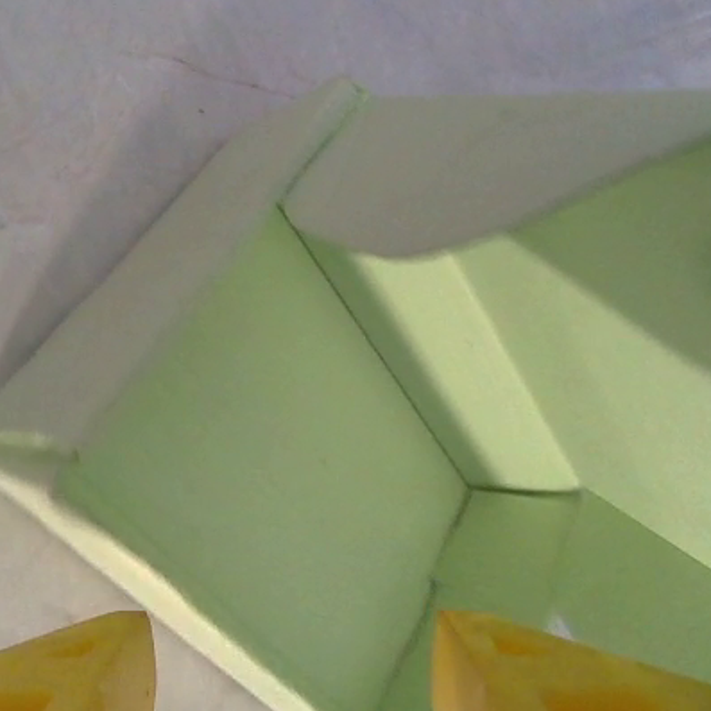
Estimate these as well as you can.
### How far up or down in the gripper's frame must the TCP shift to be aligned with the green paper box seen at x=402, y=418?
You'd move 3.1 centimeters down.

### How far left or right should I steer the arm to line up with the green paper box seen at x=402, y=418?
My estimate is 3.5 centimeters to the right.

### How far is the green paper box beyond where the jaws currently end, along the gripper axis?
About 12.1 centimeters.

